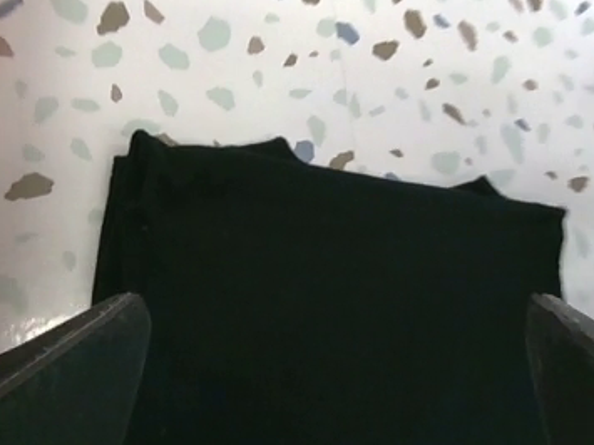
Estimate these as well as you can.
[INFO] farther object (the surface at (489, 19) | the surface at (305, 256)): the surface at (489, 19)
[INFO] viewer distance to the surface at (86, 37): 31.7 cm
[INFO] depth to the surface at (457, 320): 34.9 cm
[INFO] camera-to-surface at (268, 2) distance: 35.8 cm
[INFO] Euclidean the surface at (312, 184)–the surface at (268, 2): 10.6 cm
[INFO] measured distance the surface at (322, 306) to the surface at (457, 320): 7.9 cm
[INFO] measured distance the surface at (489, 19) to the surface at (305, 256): 21.5 cm
